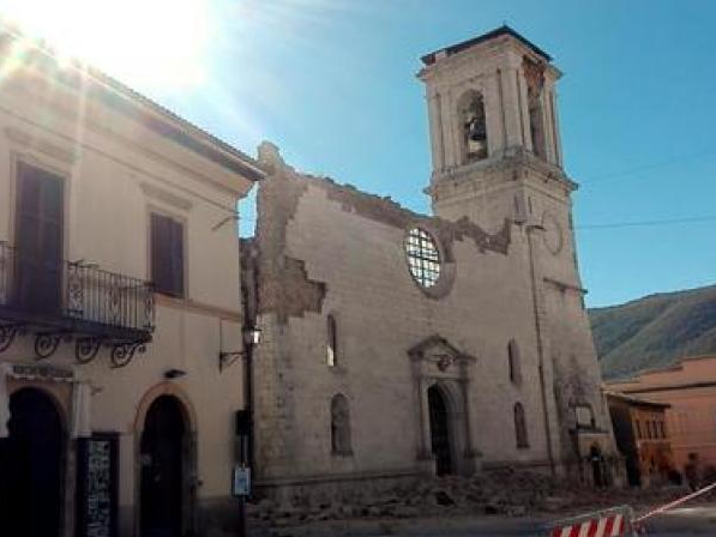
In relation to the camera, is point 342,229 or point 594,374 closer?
point 342,229

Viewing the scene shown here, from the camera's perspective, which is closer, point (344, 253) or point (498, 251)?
point (344, 253)

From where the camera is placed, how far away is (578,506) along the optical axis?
25847mm

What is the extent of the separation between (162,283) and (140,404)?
195cm

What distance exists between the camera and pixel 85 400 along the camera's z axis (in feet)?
38.4

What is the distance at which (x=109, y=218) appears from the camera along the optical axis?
12.8 metres

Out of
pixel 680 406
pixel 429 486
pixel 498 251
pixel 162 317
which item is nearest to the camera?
pixel 162 317

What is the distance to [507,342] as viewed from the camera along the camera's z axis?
33507 millimetres

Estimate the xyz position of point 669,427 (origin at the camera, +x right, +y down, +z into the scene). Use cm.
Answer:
(1871, 954, 5345)

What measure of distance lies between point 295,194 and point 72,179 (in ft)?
42.9

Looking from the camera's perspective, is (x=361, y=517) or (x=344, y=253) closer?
(x=361, y=517)

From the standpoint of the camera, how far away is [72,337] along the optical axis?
11.6 m

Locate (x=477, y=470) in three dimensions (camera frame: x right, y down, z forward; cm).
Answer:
(394, 664, 2916)

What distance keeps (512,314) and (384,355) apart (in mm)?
8756

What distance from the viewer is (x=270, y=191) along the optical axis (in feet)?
81.3

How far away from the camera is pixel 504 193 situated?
37.0m

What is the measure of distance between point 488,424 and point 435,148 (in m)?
13.8

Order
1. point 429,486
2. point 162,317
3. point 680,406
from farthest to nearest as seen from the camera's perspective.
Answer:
point 680,406, point 429,486, point 162,317

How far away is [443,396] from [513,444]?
4017 mm

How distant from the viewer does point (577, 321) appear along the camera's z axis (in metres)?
38.5

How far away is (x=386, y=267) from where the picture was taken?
28254 millimetres

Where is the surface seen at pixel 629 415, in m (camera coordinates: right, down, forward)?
(13.91, 7.54, 45.68)

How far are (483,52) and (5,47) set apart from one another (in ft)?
96.2
